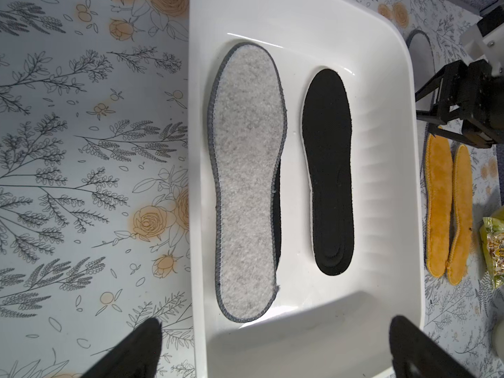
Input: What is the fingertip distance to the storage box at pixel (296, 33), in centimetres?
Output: 27
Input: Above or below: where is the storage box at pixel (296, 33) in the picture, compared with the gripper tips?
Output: above
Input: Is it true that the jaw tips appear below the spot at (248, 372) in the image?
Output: no
